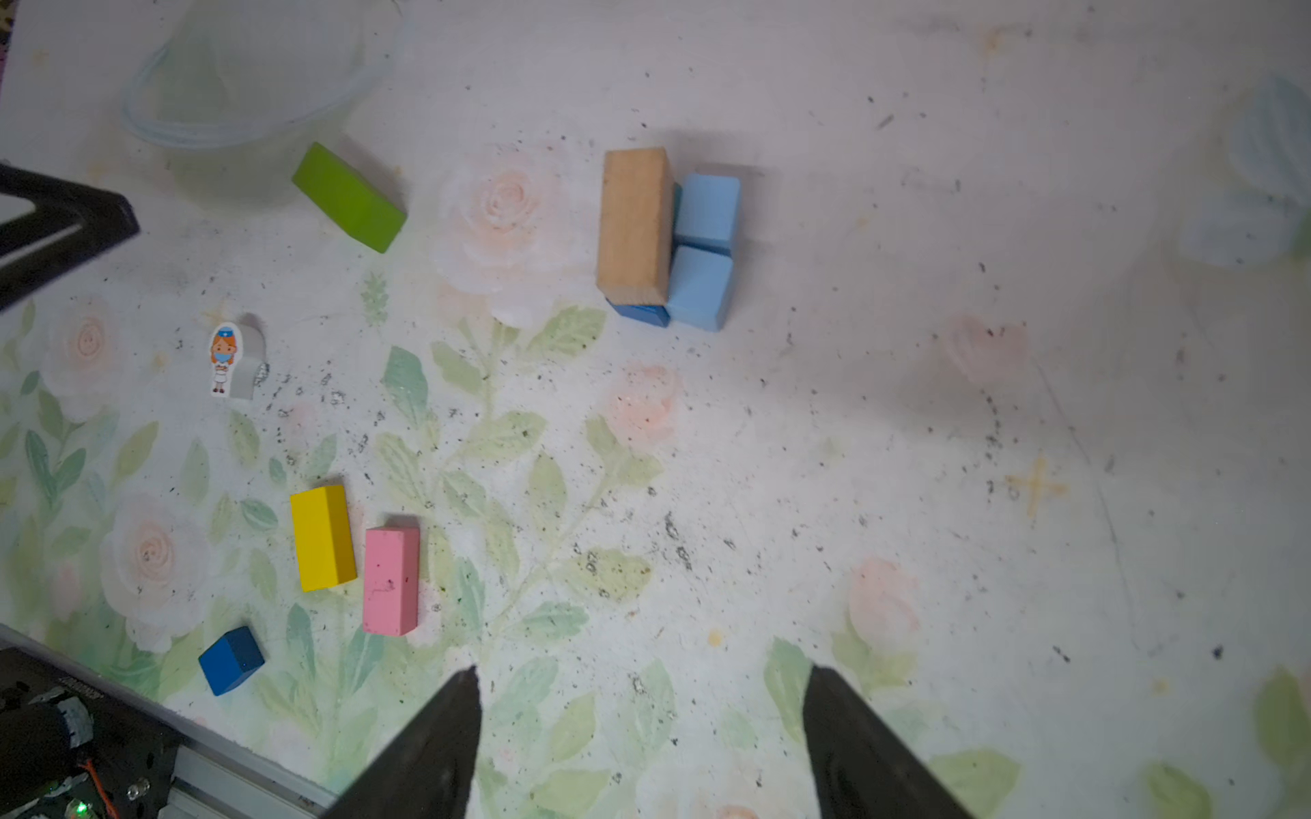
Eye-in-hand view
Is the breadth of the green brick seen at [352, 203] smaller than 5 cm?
yes
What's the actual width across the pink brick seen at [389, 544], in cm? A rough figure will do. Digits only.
3
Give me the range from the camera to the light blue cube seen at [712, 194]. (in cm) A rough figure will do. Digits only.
23
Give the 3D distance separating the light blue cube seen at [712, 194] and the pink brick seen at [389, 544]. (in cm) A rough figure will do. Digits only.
27
